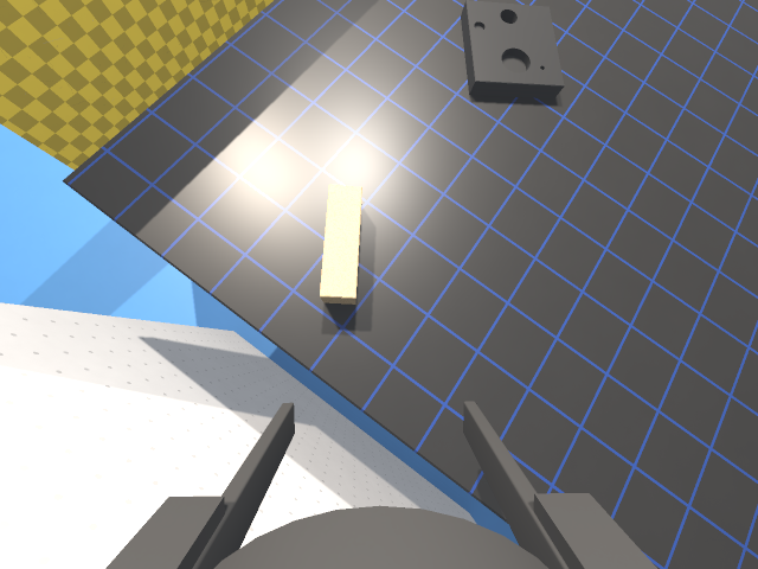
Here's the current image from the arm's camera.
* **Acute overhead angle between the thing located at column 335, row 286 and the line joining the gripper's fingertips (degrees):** 87°
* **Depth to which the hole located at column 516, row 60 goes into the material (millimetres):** 8 millimetres
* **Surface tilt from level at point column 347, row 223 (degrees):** 0°
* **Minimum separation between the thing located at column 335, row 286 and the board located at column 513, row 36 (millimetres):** 171 millimetres
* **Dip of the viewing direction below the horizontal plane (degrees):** 77°
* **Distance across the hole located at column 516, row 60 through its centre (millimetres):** 31 millimetres
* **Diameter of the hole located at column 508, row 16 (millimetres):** 19 millimetres
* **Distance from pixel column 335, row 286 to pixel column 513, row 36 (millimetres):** 325 millimetres
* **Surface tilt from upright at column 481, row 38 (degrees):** 90°
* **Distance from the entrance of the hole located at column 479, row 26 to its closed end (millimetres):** 3 millimetres
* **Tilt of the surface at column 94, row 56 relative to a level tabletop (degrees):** 90°
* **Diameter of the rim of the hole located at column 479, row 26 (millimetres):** 12 millimetres
